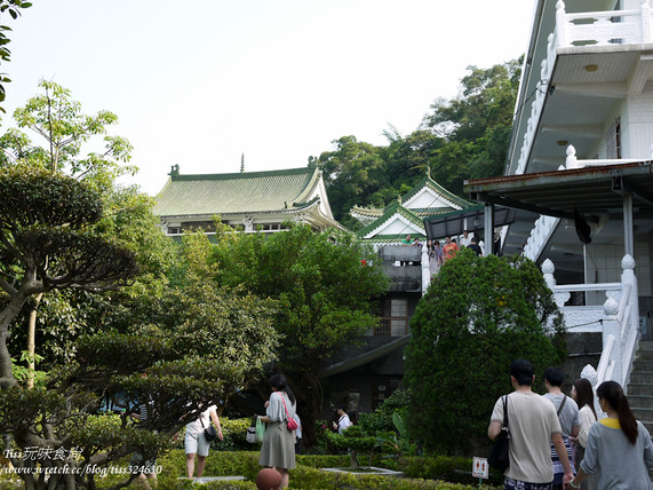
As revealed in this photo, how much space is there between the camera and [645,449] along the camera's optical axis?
191 inches

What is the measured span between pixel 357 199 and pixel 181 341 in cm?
4519

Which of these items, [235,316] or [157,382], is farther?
[235,316]

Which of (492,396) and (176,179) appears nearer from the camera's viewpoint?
(492,396)

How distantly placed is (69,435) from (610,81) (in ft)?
37.8

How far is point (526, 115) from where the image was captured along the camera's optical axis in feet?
72.6

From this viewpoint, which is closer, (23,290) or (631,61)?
(23,290)

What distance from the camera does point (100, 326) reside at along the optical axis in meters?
16.1

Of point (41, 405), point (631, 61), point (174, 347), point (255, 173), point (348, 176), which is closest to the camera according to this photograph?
point (41, 405)

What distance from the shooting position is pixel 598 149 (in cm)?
1635

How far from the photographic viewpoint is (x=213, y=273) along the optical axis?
21.8 metres

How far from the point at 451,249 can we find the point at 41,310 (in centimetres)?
1136

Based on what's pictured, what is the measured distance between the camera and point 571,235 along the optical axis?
16.1 meters

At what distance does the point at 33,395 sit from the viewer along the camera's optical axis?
6.96 metres

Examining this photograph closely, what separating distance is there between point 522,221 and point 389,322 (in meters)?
6.06

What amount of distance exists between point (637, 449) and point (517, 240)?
2225 cm

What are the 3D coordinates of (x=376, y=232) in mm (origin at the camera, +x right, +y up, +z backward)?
(2552, 609, -35392)

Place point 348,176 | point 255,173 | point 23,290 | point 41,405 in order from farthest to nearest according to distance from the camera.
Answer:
1. point 348,176
2. point 255,173
3. point 23,290
4. point 41,405

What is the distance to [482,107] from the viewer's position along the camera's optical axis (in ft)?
185

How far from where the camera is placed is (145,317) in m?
17.4

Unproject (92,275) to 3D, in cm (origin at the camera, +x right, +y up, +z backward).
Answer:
(-311, -40, -929)

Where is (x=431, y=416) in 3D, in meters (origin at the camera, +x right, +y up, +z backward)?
(1.36, -2.22, -9.05)

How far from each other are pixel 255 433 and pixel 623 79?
9.91 meters
